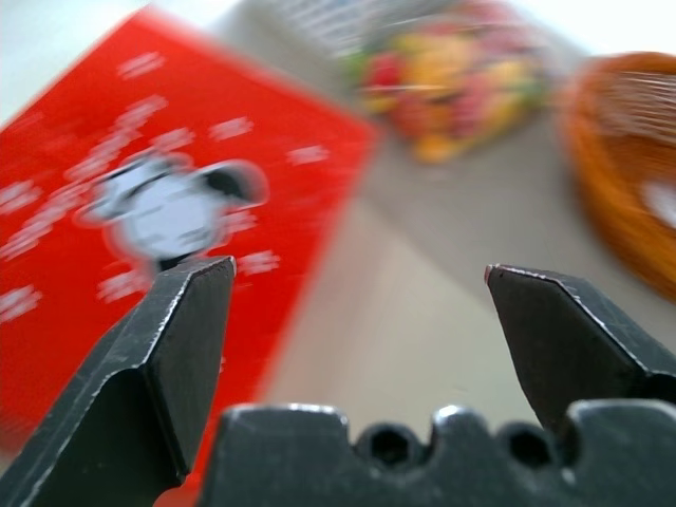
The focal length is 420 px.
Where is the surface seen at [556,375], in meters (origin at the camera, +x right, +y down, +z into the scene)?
(0.041, 0.022, 0.076)

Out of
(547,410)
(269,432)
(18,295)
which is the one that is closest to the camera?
(269,432)

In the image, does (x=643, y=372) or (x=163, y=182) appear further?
(x=163, y=182)

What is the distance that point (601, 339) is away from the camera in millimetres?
64

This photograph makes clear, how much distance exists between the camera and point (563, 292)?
73 millimetres

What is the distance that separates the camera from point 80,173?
0.190 metres

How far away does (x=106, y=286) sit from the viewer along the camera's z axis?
0.171 metres

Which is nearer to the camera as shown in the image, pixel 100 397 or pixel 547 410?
pixel 100 397

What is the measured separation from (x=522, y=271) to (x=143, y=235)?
0.513 feet

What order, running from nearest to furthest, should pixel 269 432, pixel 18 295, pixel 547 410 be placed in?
pixel 269 432
pixel 547 410
pixel 18 295

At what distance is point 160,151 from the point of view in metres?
0.201

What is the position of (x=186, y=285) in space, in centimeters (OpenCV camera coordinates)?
(-2.6, 0.6, 7.2)

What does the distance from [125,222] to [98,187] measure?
0.074 ft

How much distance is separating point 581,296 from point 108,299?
0.546ft

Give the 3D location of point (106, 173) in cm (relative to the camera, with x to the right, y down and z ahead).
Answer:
(-10.6, -3.7, 19.2)

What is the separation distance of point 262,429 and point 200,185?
6.51 inches

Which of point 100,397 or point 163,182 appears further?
point 163,182

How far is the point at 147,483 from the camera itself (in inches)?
2.43

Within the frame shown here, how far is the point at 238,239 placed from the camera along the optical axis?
190 mm

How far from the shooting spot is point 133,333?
0.062 metres

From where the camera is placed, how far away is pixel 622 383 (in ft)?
0.199

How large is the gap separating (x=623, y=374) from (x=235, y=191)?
0.172 metres
